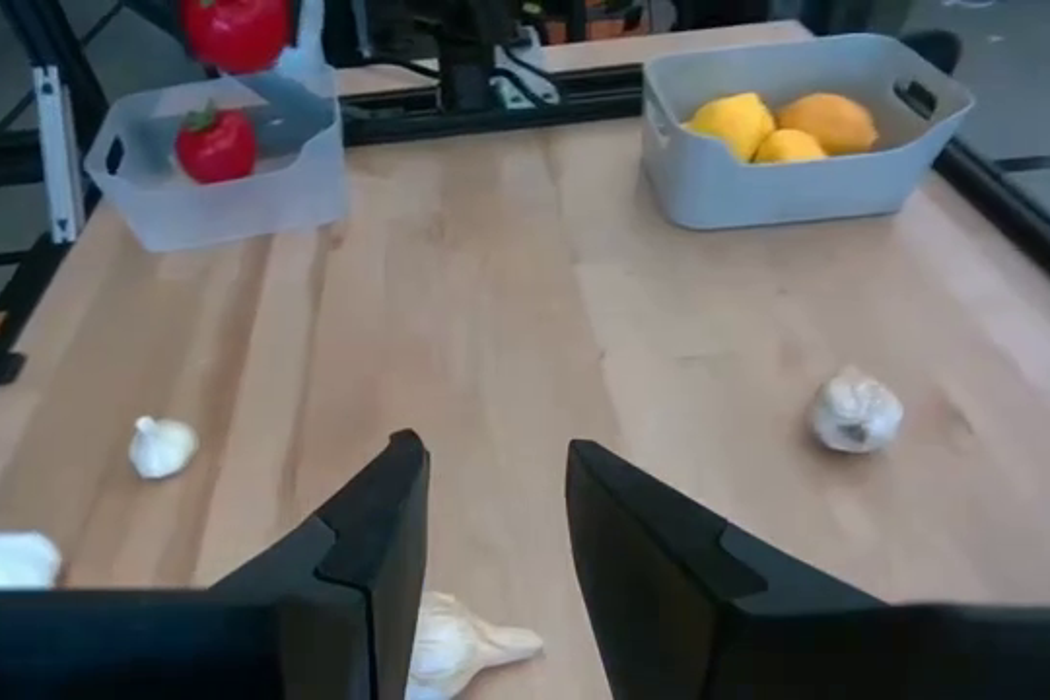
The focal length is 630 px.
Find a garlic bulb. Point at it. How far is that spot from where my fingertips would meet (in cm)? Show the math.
Where the fingertips would meet: pixel (506, 462), depth ≈ 10.9 cm
Garlic bulb: pixel (858, 411), depth ≈ 31.5 cm
Ahead = object depth − fingertip depth = 31.5 − 10.9 = 20.6 cm
Right of the fingertips ≈ 19.8 cm
Down from the fingertips ≈ 1.0 cm
Total distance = √(ahead² + right² + down²) = √(20.6² + 19.8² + 1.0²) = 28.6 cm
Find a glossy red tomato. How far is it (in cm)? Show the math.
Location: (236, 28)
Opposite edges: (187, 36), (288, 36)
Size in the image = 288 − 187 = 101 px
Physical size ≈ 6.0 cm
Distance = focal length × physical size / size in the image = 630 × 6.0 / 101 = 37.4 cm
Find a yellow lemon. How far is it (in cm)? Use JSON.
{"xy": [734, 117], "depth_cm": 49.1}
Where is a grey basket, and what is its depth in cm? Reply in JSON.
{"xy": [720, 193], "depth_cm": 44.6}
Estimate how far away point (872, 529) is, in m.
0.307
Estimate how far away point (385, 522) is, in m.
0.073
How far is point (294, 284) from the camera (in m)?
0.481
